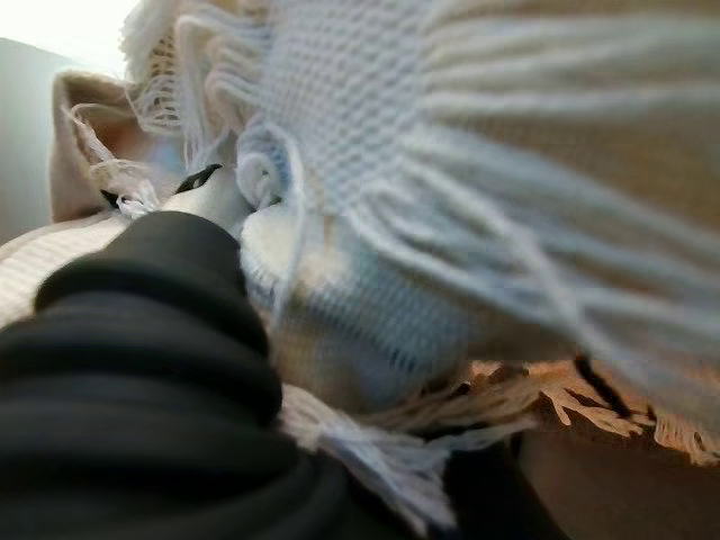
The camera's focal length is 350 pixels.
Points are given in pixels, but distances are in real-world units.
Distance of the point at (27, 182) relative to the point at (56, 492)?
84.5 cm

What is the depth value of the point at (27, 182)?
67.2 cm

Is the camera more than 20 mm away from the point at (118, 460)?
Yes

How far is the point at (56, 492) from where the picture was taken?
3.8 cm

